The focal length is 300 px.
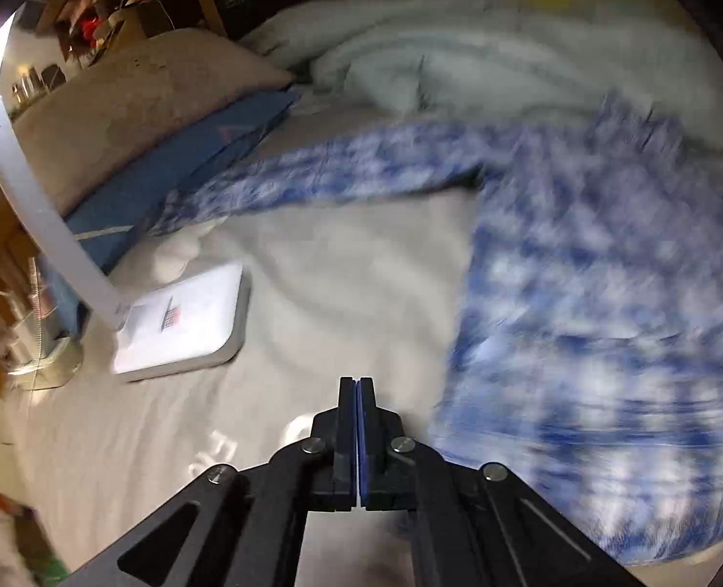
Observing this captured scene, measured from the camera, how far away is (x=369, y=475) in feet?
0.220

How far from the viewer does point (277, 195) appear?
327mm

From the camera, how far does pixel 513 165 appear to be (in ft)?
0.936

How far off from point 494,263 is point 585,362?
0.088 meters

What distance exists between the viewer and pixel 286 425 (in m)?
0.138

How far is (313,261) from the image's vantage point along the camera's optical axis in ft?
0.722

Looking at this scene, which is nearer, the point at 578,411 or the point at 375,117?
the point at 578,411

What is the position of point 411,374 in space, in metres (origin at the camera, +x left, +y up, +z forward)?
(-0.025, -0.040, 0.143)

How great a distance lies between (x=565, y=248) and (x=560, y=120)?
1.288 feet

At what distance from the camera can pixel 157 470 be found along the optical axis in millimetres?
128

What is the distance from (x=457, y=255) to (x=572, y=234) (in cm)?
10.3

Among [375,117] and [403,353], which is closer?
[403,353]

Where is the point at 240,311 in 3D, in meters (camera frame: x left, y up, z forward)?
(0.084, -0.012, 0.194)

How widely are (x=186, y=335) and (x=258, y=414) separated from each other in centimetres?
8.5

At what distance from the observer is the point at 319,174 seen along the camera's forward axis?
34.3 cm

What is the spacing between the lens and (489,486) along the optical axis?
0.057 meters

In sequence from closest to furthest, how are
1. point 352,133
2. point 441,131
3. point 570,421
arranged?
point 570,421
point 441,131
point 352,133

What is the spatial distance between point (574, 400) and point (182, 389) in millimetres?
227

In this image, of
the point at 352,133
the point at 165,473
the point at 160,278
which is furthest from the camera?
the point at 352,133

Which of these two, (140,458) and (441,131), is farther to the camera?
(441,131)

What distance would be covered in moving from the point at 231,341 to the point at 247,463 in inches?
3.08

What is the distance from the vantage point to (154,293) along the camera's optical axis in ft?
0.725

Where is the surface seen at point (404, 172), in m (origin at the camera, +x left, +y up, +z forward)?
(-0.048, 0.133, 0.306)
